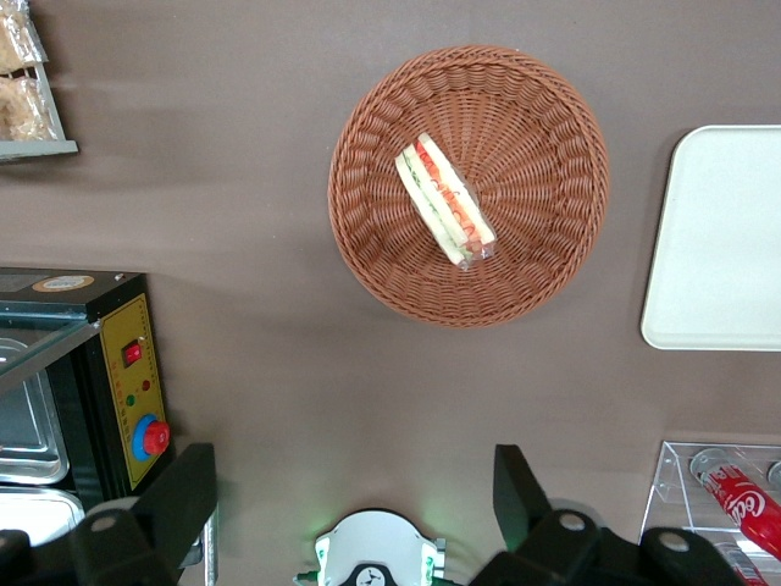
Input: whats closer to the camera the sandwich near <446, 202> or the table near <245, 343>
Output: From the camera's viewpoint, the closer of the sandwich near <446, 202> and the table near <245, 343> is the sandwich.
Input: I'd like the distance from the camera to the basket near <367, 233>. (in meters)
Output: The basket near <367, 233> is at a depth of 0.549 m.
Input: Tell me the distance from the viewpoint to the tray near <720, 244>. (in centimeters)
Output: Seen from the camera, the tray near <720, 244> lies at a depth of 55.4 cm.
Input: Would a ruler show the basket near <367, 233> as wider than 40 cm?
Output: No.
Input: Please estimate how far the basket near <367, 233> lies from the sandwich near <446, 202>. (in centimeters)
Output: Taking depth into account, the basket near <367, 233> and the sandwich near <446, 202> are 12.0 cm apart.
